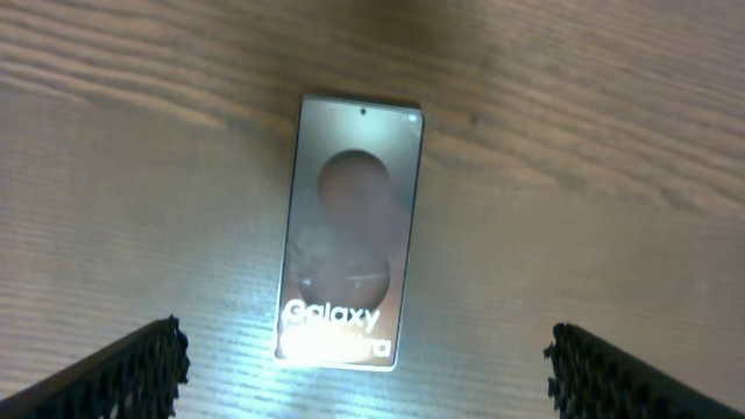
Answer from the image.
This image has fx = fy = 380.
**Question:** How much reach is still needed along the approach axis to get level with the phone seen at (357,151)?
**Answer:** 150mm.

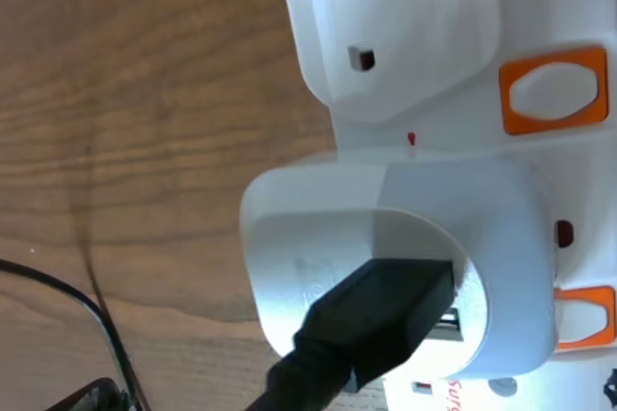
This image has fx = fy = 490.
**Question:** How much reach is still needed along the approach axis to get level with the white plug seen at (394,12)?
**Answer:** 43mm.

